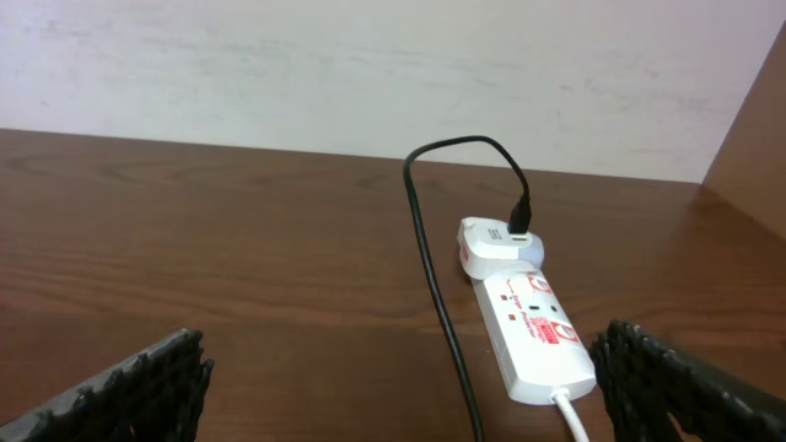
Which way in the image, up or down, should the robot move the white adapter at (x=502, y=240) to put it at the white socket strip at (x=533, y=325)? down
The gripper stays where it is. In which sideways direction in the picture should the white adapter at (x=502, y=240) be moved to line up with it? left
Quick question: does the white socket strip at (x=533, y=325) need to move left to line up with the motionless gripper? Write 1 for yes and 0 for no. 1
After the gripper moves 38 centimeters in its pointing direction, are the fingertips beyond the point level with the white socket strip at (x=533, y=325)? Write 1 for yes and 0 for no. 1
